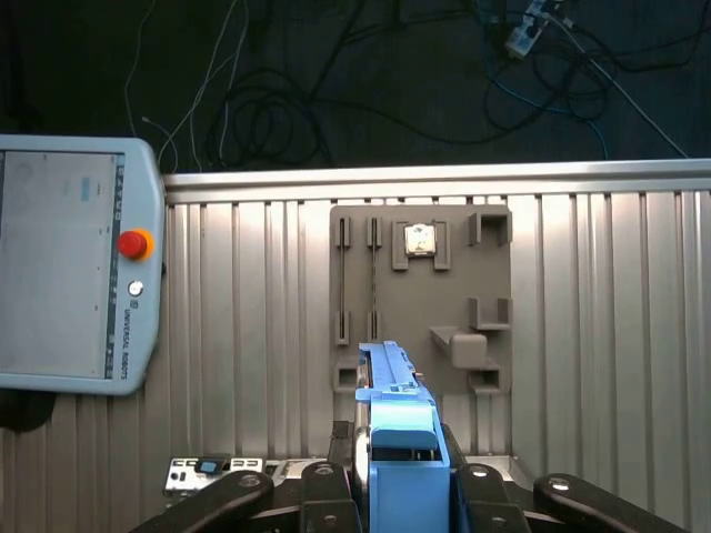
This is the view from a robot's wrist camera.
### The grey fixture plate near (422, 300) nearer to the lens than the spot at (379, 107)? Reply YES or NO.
YES

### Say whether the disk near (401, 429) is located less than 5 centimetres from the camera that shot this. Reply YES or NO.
NO

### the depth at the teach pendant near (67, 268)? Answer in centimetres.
I'd estimate 51 centimetres.

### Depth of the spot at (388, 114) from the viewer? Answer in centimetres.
Estimated at 135 centimetres.

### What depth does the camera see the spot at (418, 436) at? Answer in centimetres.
Close to 11 centimetres.

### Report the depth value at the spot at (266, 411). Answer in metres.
0.52 metres from the camera.

